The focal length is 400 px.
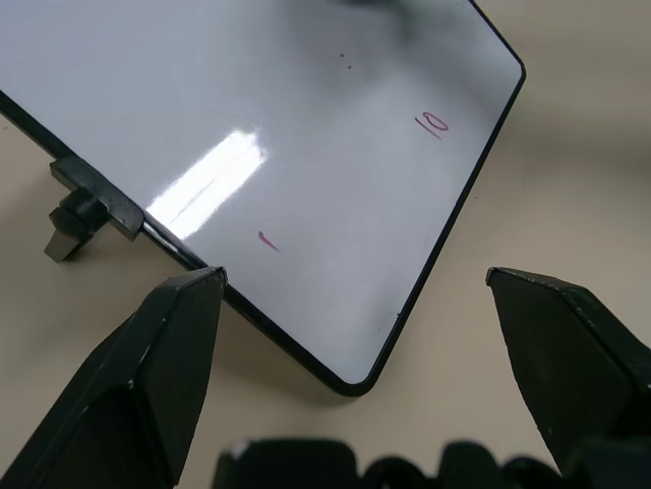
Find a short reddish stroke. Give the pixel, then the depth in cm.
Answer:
(267, 240), 15.5 cm

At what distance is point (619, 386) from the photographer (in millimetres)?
61

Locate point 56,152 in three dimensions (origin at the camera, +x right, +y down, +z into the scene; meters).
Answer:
(-0.086, -0.030, 0.127)

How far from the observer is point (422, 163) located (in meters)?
0.211

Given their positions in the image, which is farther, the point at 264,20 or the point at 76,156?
the point at 264,20

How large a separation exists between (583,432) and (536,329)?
21 millimetres

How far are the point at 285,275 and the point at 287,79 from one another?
3.60 inches

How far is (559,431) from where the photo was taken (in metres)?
0.074

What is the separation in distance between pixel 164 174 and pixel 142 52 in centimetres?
5.1

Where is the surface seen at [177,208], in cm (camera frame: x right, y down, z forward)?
(-5.3, -1.4, 14.2)

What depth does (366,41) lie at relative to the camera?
0.710 ft

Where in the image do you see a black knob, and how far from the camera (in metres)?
(71, 228), 0.122 metres

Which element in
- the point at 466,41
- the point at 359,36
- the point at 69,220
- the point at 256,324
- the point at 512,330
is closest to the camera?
the point at 512,330

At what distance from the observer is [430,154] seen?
217 mm

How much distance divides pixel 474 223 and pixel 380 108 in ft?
0.263

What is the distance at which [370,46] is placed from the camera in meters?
0.217

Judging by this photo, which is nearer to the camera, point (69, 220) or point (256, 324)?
point (69, 220)

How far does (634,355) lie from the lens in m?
0.062

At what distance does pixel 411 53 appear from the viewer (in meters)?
0.233
